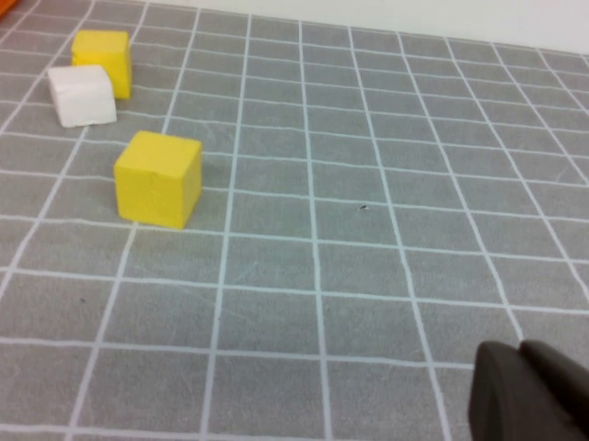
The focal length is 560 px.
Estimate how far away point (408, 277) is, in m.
0.294
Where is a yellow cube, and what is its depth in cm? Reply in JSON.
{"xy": [158, 179], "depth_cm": 28.1}
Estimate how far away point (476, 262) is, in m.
0.310
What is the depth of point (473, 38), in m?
0.568
